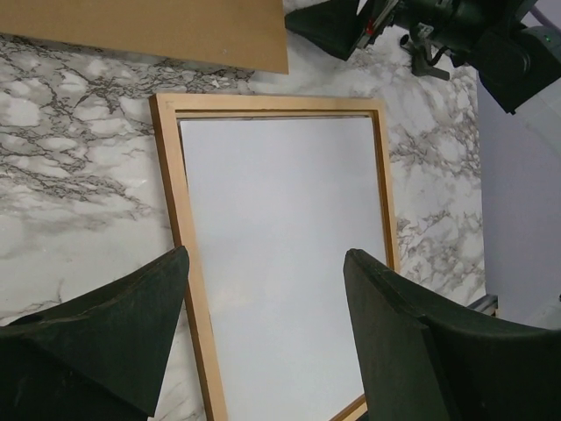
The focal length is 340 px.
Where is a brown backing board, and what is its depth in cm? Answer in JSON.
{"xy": [232, 32], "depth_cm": 36.4}
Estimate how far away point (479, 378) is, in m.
0.055
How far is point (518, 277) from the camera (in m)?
0.758
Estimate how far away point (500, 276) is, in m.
0.786
